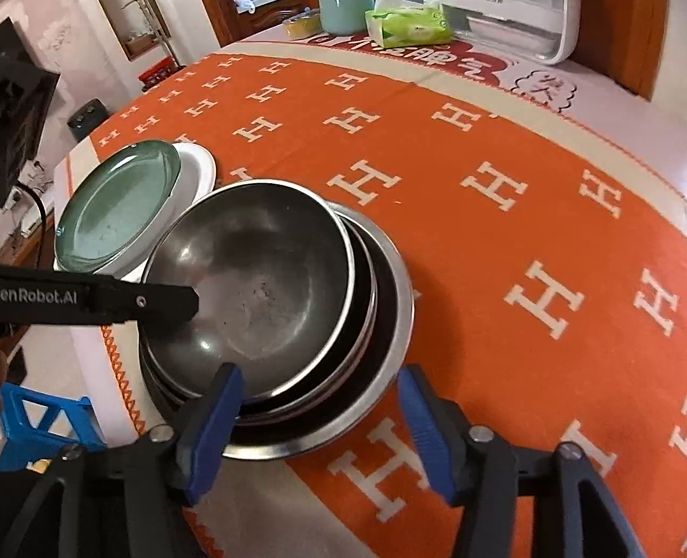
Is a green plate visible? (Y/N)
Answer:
Y
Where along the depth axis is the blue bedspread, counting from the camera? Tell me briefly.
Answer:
I don't see the blue bedspread anywhere in the frame.
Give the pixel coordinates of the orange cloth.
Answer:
<505, 264>
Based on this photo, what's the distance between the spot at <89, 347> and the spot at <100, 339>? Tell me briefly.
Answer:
0.018 meters
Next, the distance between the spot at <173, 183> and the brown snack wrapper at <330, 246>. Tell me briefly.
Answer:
This image doesn't seem to have a brown snack wrapper in it.
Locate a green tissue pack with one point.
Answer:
<407, 25>
